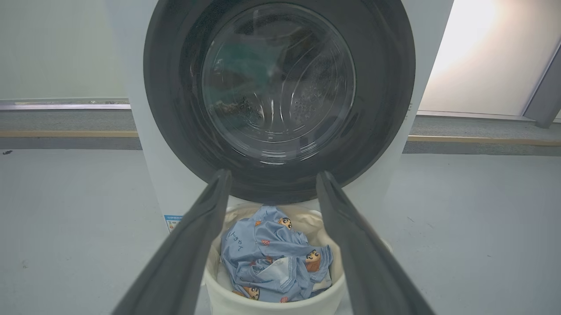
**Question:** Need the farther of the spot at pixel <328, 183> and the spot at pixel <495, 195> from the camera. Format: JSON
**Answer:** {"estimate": "spot at pixel <495, 195>"}

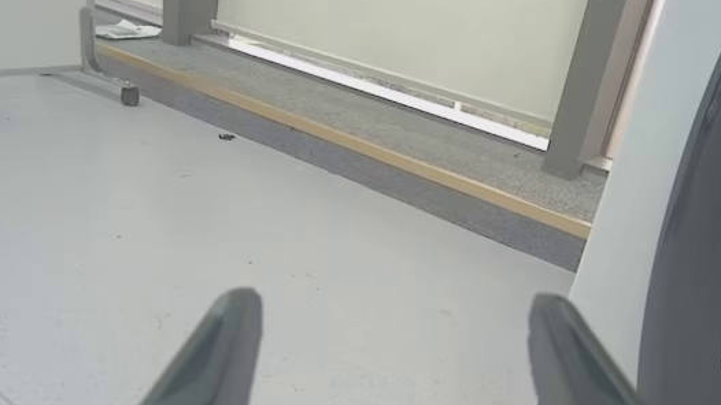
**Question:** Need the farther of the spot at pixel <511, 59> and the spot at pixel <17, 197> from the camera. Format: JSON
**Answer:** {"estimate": "spot at pixel <511, 59>"}

